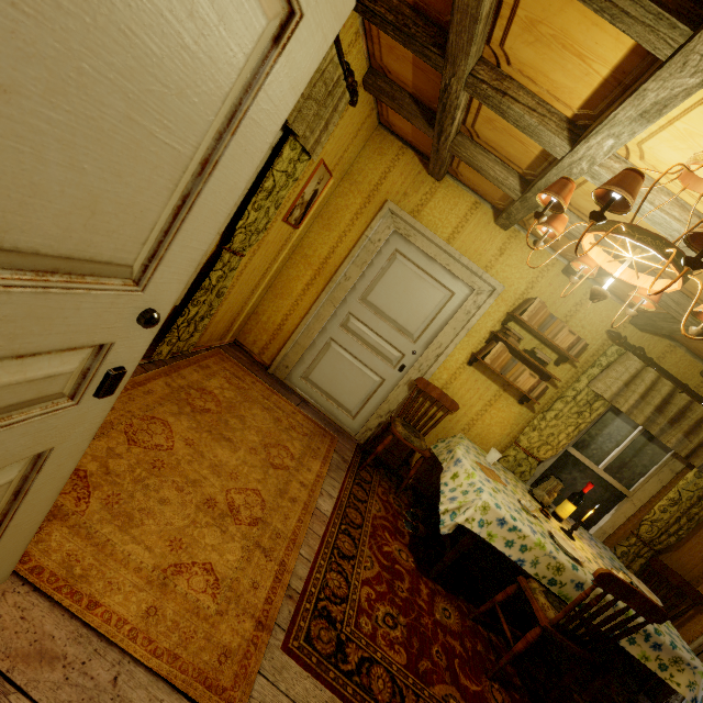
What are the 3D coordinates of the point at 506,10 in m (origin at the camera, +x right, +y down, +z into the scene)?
(0.69, -1.52, 1.57)

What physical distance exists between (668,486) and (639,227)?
3623 millimetres

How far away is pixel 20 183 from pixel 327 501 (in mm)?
2788

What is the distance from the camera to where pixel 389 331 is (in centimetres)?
399

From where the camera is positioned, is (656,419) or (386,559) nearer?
(386,559)

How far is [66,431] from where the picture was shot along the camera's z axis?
964 millimetres

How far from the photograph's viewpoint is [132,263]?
0.76 meters

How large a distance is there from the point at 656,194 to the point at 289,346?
131 inches

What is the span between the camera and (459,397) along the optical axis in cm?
392

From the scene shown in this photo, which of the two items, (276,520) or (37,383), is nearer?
(37,383)

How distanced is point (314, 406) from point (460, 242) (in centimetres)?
246

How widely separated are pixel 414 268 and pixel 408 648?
324 cm

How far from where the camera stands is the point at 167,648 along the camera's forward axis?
139 cm

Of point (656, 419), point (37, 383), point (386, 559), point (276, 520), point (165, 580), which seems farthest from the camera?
point (656, 419)

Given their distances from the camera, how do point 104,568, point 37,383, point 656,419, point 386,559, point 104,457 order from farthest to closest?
point 656,419, point 386,559, point 104,457, point 104,568, point 37,383

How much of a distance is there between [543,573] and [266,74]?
327 cm

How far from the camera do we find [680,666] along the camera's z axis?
251 centimetres

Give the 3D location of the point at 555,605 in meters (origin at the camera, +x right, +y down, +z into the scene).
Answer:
(1.42, 1.77, 2.45)

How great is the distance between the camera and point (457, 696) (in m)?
2.07

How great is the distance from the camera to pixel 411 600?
2.50 metres

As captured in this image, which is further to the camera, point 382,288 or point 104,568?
point 382,288

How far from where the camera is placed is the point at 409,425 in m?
3.80

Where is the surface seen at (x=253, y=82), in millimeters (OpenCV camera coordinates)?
(-206, -563, 736)
